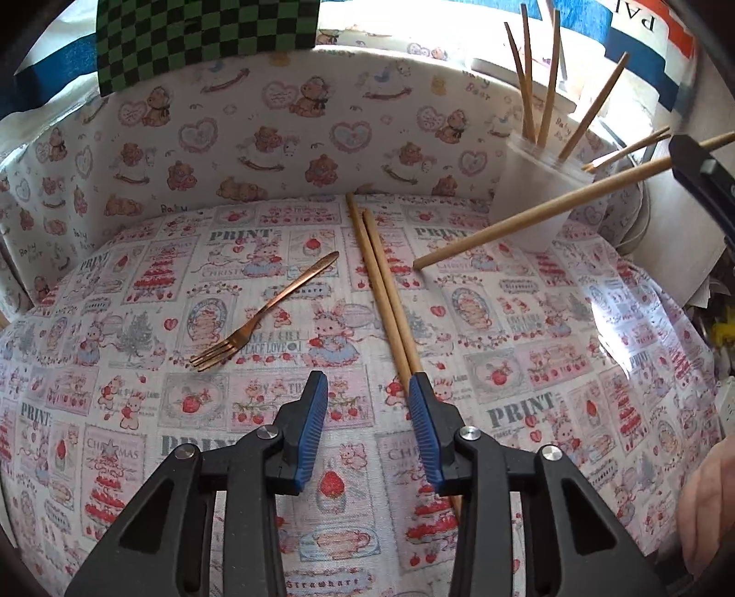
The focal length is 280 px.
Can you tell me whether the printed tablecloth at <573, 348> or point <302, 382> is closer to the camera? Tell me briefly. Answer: Point <302, 382> sits closer.
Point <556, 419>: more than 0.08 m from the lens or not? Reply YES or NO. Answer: YES
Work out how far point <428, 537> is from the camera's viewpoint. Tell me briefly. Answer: Looks like 0.096 m.
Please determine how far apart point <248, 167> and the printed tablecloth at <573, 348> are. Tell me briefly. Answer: Close to 0.312 m.
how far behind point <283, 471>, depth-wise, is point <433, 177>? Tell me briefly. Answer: I'd say 0.201 m.
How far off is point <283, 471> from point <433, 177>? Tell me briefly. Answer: 0.283 m
